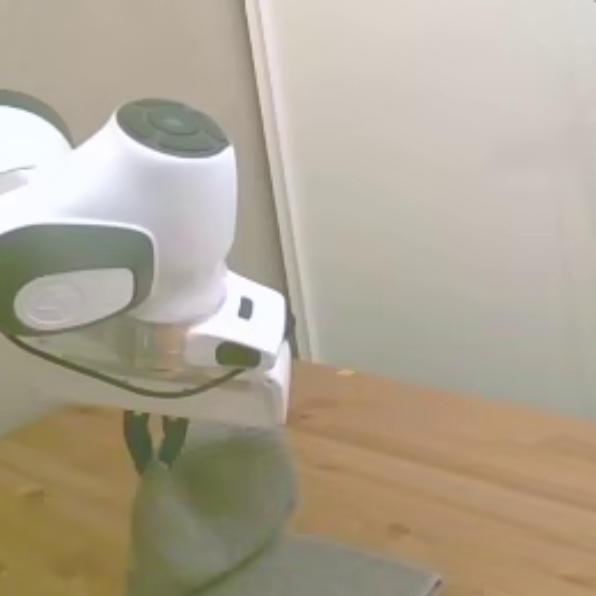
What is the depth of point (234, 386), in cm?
67.1
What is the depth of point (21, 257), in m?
0.502
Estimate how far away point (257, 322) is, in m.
0.641
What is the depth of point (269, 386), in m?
0.664
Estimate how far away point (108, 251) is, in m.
0.522
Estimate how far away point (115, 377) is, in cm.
66.8
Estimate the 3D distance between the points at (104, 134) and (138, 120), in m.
0.022
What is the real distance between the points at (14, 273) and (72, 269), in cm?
3.1
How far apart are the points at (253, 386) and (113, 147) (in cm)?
22.7
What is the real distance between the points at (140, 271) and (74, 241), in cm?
4.6
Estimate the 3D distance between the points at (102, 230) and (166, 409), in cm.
21.4
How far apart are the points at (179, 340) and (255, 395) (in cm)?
9.3
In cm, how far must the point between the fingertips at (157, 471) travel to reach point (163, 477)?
1.4
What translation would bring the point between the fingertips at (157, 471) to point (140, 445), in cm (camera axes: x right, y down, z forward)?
-0.6, -2.9, -3.6
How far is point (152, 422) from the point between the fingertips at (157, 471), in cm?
7.5
